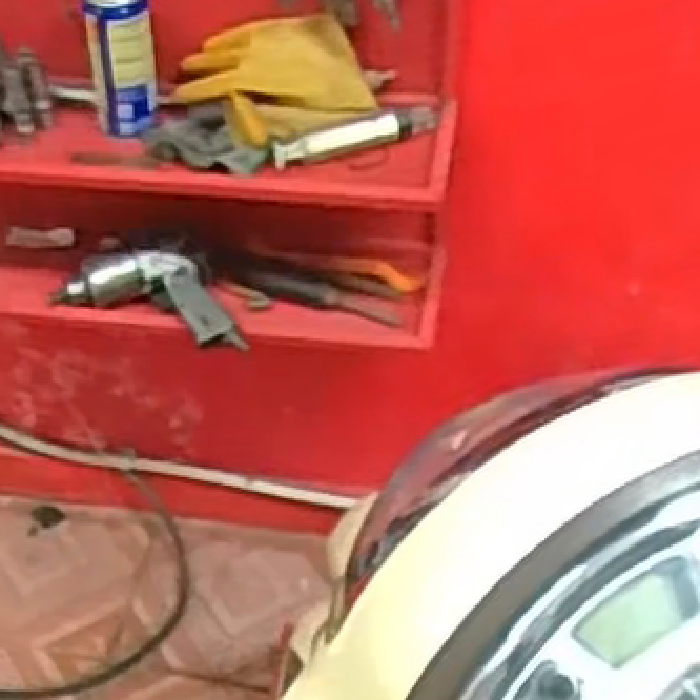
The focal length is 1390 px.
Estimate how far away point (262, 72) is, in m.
1.38
